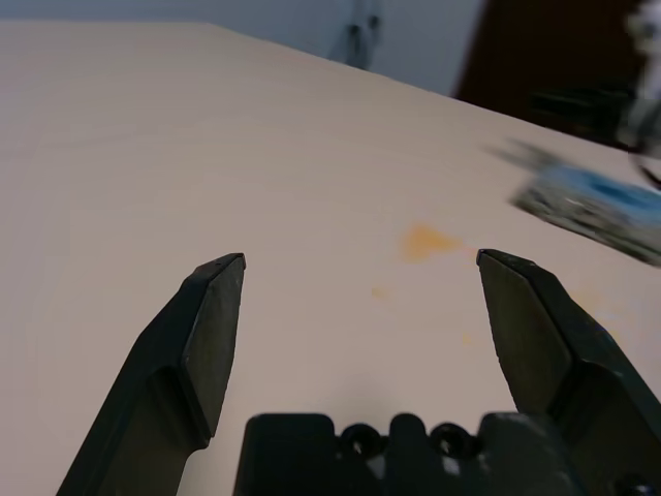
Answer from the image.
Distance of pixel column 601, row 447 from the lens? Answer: 7.4 centimetres
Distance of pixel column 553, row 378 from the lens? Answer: 8.1 centimetres
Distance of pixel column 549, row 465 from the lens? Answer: 5.7 centimetres
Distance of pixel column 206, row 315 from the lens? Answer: 9.2 centimetres
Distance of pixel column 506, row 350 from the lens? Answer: 10.3 centimetres
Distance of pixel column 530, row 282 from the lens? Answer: 9.4 centimetres
